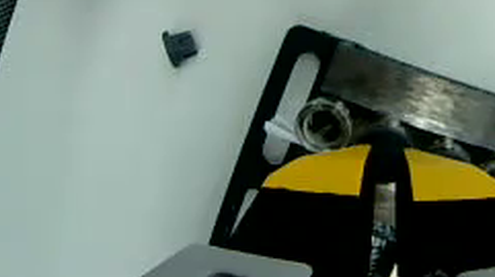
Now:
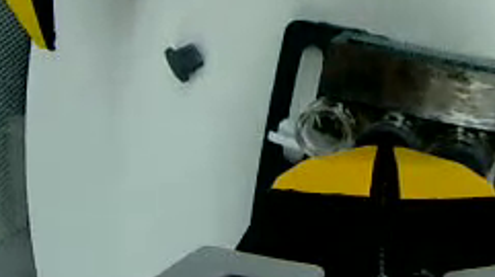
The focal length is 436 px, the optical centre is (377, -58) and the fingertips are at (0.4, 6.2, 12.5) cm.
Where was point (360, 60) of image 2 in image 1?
[360, 64]
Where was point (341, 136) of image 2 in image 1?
[338, 135]
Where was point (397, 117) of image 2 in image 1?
[393, 122]
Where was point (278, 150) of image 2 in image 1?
[258, 150]
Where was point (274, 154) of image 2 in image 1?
[254, 155]
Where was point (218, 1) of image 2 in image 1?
out of view
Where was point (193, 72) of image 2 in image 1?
[186, 59]
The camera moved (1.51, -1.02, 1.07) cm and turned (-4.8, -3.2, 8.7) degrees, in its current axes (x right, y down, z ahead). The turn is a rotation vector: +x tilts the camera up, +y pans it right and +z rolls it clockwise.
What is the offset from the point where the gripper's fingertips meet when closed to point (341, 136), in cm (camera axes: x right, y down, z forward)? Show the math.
Same point in image 1: (338, 135)
Lens distortion: significant, but it mostly cancels in the depth
Corrected for the turn = (338, 135) rotated by (4.8, 3.2, -8.7) degrees = (389, 94)
Shift in x = 389 - 341 = 48 px
Pixels from centre = 389 - 377 = 12 px
Depth = (focal length · move right - pixels from centre · move ahead) / shift = (436 · 1.51 - 12 · 1.07) / 48 = (658.36 - 12.84) / 48 = 645.52 / 48 = 13.4 cm
Right of the camera ≈ -1.2 cm
Down from the camera ≈ 6.4 cm
From the fingertips = (right, down, depth) - fingertips = (-1.2, 6.4, 13.4) - (0.4, 6.2, 12.5) = (-1.6, 0.2, 0.9) cm
Is that point where the fingertips would close? maybe
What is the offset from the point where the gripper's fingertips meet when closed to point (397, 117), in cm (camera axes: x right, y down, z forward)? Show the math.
Same point in image 1: (393, 122)
Lens distortion: significant, but it mostly cancels in the depth
Corrected for the turn = (393, 122) rotated by (4.8, 3.2, -8.7) degrees = (440, 75)
Shift in x = 440 - 397 = 43 px
Pixels from centre = 440 - 377 = 63 px
Depth = (focal length · move right - pixels from centre · move ahead) / shift = (436 · 1.51 - 63 · 1.07) / 43 = (658.36 - 67.41) / 43 = 590.95 / 43 = 13.7 cm
Right of the camera ≈ 0.7 cm
Down from the camera ≈ 5.8 cm
From the fingertips = (right, down, depth) - fingertips = (0.7, 5.8, 13.7) - (0.4, 6.2, 12.5) = (0.3, -0.4, 1.2) cm
Is that point where the fingertips would close? maybe
